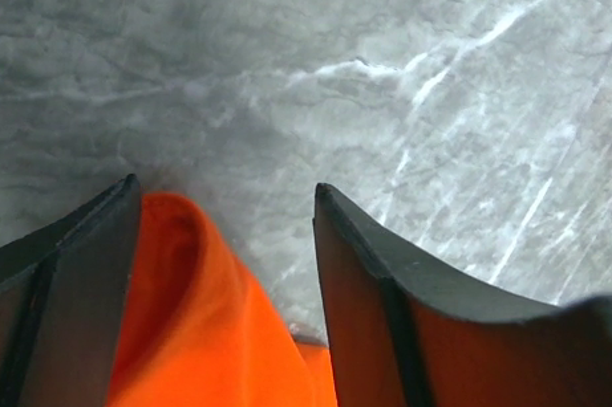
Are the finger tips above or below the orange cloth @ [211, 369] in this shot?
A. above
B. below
A

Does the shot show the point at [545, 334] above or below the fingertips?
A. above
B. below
B

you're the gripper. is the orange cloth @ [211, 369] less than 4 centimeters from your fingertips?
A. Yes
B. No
B

